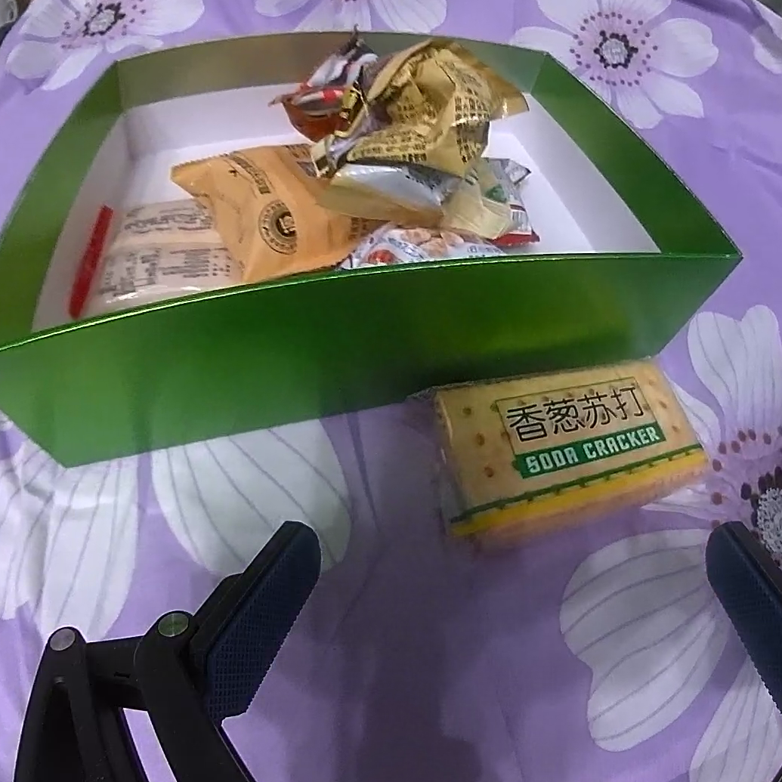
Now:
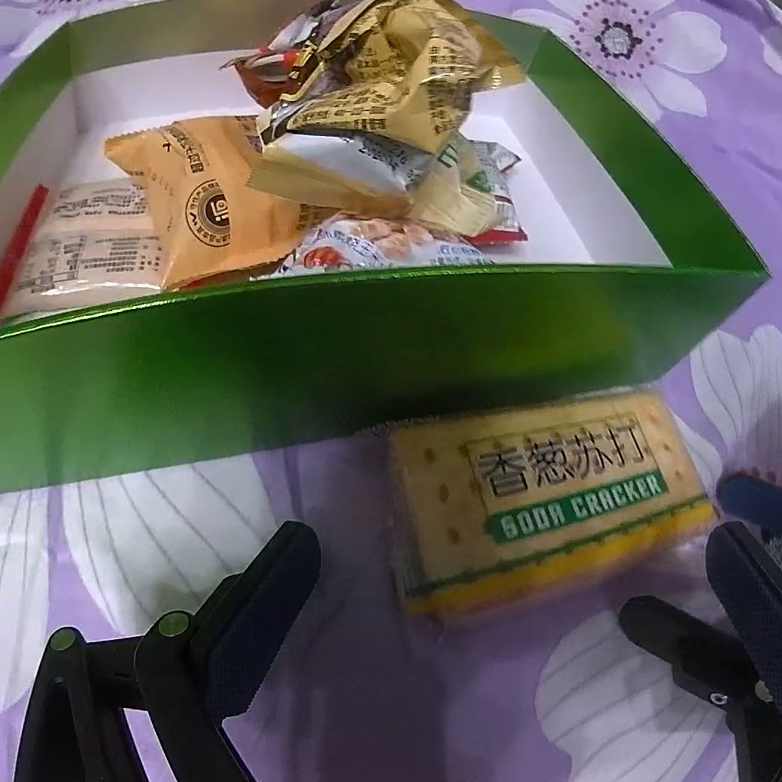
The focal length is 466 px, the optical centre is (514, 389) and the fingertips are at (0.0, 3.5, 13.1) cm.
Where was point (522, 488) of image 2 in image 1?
[542, 435]
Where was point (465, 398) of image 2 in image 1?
[495, 366]
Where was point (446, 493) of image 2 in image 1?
[482, 440]
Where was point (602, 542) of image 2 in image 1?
[610, 479]
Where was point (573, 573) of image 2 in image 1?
[586, 504]
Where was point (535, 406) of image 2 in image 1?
[551, 372]
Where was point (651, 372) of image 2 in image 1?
[650, 345]
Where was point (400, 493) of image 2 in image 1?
[445, 441]
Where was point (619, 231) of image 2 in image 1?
[616, 225]
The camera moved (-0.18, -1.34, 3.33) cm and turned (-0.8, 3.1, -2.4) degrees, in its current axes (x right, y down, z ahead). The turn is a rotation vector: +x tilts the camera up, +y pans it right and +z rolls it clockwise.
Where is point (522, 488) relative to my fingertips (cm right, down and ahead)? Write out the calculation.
Match in image 1: (542, 435)
Lens distortion: small
Without the rotation = (542, 435) rotated by (0.8, -3.1, 2.4) degrees = (515, 429)
Shift in y = 429 − 488 = -59 px
Pixels from centre = 429 − 389 = 40 px
Depth = (focal length × move down − pixels from centre × move ahead) ÷ shift = (466 × (-1.34) − 40 × 3.33) ÷ (-59) = (-624.44 − 133.2) ÷ (-59) = -757.64 ÷ (-59) = 12.8 cm
Right of the camera = (x − centre x) × depth ÷ focal length = (522 − 514) × 12.8 ÷ 466 = 0.2 cm
Down from the camera = (y − centre y) × depth ÷ focal length = (488 − 389) × 12.8 ÷ 466 = 2.7 cm
From the fingertips = (right, down, depth) − fingertips = (0.2, 2.7, 12.8) − (0.0, 3.5, 13.1) = (0.2, -0.8, -0.3) cm
Between the fingers? yes
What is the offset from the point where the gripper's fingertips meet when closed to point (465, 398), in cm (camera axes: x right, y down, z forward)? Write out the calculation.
Match in image 1: (495, 366)
Lens distortion: small
Without the rotation = (495, 366) rotated by (0.8, -3.1, 2.4) degrees = (471, 358)
Shift in y = 358 − 398 = -40 px
Pixels from centre = 358 − 389 = -31 px
Depth = (focal length × move down − pixels from centre × move ahead) ÷ shift = (466 × (-1.34) − (-31) × 3.33) ÷ (-40) = (-624.44 − (-103.23)) ÷ (-40) = -521.21 ÷ (-40) = 13.0 cm
Right of the camera = (x − centre x) × depth ÷ focal length = (465 − 514) × 13.0 ÷ 466 = -1.4 cm
Down from the camera = (y − centre y) × depth ÷ focal length = (398 − 389) × 13.0 ÷ 466 = 0.3 cm
From the fingertips = (right, down, depth) − fingertips = (-1.4, 0.3, 13.0) − (0.0, 3.5, 13.1) = (-1.4, -3.2, -0.1) cm
Between the fingers? no
